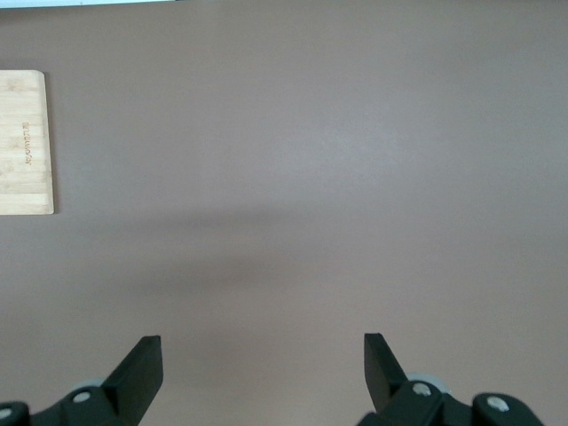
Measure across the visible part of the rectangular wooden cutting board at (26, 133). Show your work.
Actual span ≈ 24.0 cm
Edges: (26, 70), (26, 214)
Apparent span = 214 − 70 = 144 px
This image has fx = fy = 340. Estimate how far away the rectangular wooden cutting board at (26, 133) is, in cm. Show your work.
Distance = focal length × actual span ÷ apparent span = 340 × 24.0 ÷ 144 = 56.7 cm
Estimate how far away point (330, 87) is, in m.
0.58
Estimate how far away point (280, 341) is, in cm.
61.8
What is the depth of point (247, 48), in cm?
57.1
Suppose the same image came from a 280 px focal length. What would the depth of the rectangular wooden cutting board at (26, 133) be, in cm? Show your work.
Distance = focal length × actual span ÷ apparent span = 280 × 24.0 ÷ 144 = 46.7 cm
